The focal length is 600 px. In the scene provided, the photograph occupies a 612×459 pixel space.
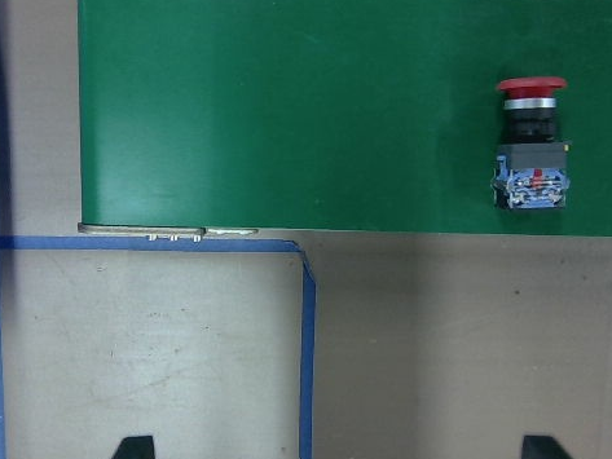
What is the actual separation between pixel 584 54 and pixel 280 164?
0.20 m

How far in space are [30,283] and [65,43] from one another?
0.592ft

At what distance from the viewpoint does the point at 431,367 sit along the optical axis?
0.47 meters

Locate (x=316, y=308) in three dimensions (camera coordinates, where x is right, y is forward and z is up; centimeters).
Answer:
(0.8, 46.3, -6.1)

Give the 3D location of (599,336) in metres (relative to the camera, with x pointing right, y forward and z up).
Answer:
(0.231, 0.474, -0.084)

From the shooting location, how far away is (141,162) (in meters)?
0.38

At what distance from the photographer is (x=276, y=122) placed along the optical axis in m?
0.38

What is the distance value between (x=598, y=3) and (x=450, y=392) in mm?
295

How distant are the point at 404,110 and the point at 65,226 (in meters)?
0.26

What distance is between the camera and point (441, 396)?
0.47 metres

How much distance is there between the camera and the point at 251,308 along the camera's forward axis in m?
0.46

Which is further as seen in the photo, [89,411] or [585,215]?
[89,411]

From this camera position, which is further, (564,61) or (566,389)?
(566,389)

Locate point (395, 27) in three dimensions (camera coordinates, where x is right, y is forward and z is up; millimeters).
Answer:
(55, 372, 125)

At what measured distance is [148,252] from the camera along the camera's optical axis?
1.484ft

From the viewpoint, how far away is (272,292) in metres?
0.46

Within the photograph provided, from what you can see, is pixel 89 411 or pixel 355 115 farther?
pixel 89 411

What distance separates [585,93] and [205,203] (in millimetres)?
251

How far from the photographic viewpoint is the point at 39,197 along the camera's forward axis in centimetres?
44.4

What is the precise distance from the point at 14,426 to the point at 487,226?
0.39 metres

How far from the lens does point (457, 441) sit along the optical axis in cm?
48.0
